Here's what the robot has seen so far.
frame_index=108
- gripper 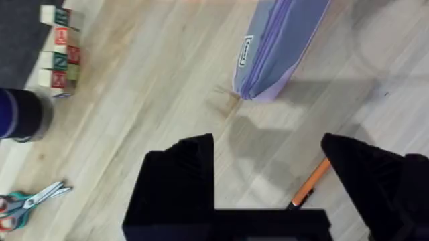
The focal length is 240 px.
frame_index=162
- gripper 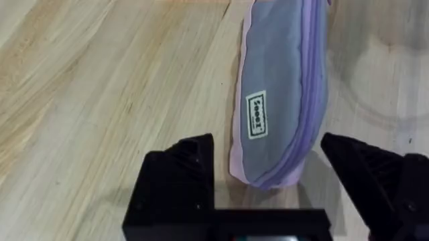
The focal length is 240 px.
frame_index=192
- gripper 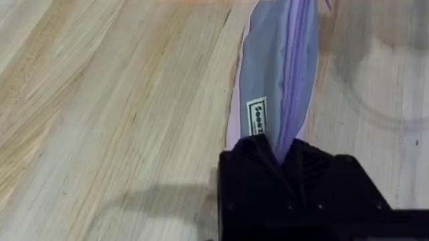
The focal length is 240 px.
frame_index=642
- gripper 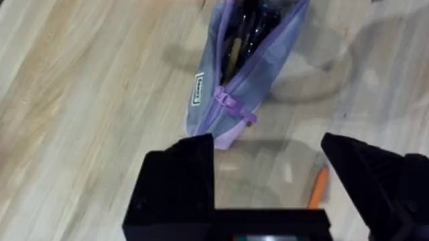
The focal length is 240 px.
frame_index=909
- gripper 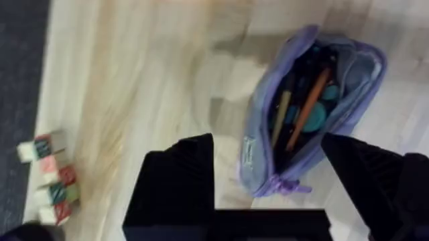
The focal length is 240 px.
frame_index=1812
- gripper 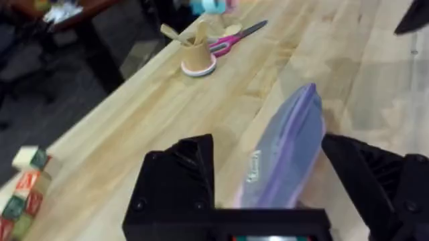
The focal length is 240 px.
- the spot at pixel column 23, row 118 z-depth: 189.1 centimeters
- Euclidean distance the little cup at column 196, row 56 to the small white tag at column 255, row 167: 28.9 centimeters
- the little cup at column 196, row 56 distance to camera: 50.9 centimeters
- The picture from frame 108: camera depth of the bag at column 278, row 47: 26.8 centimeters
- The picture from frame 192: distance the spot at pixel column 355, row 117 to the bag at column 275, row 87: 14.6 centimeters
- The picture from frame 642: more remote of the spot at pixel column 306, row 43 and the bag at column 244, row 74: the spot at pixel column 306, row 43
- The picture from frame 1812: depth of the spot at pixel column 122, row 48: 223.2 centimeters
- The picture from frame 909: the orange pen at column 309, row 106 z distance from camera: 29.1 centimeters
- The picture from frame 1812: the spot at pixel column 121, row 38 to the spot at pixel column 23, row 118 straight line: 107.4 centimeters
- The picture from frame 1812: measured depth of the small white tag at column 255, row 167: 31.3 centimeters
